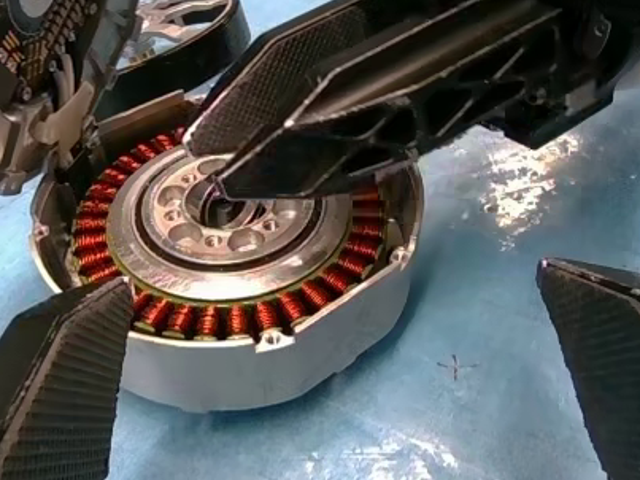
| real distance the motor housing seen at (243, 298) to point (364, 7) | 7.2 centimeters |
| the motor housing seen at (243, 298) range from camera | 13.3 centimeters |
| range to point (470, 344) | 16.2 centimeters |
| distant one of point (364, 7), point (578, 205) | Point (578, 205) |
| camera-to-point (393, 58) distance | 11.3 centimeters |
